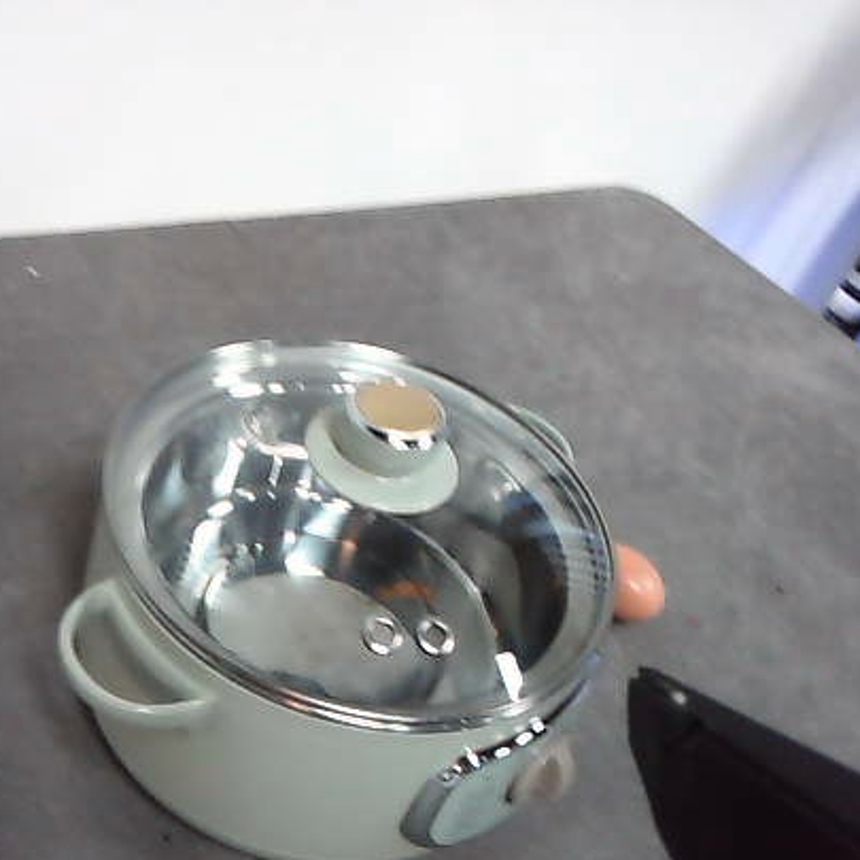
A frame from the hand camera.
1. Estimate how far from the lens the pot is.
Roughly 0.385m from the viewpoint.
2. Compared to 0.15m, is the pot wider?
Yep.
